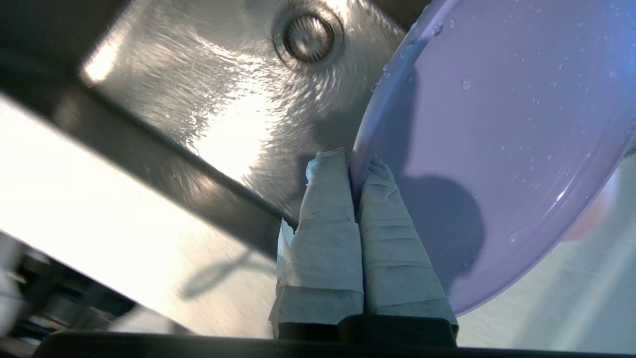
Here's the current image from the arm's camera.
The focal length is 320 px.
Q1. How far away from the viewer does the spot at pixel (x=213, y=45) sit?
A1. 0.529m.

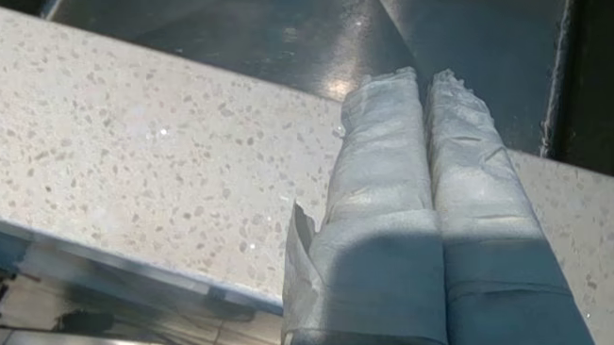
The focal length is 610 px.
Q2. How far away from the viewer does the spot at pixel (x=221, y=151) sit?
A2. 0.293m.

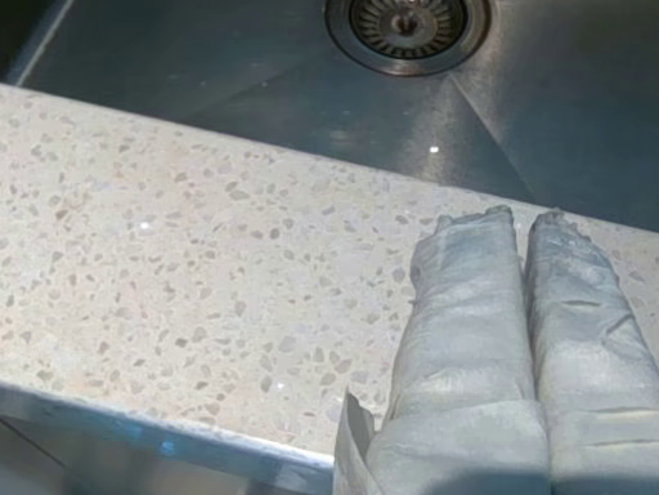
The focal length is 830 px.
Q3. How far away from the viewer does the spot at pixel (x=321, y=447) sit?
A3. 0.232m.

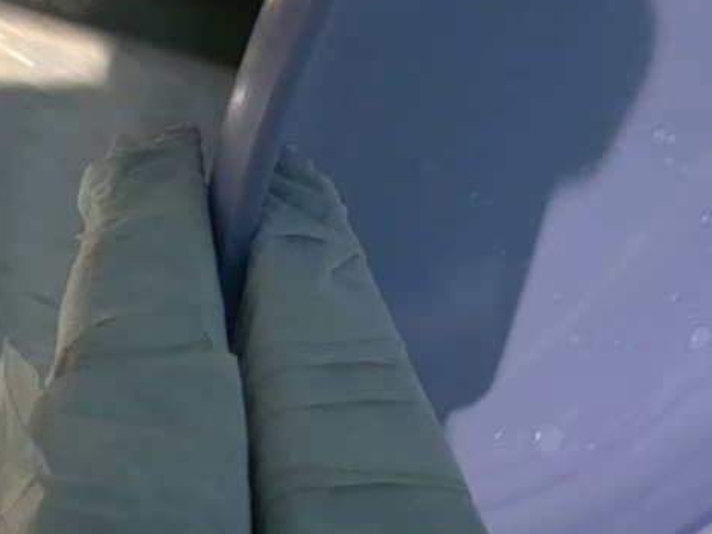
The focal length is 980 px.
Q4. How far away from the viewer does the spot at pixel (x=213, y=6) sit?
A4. 0.203m.

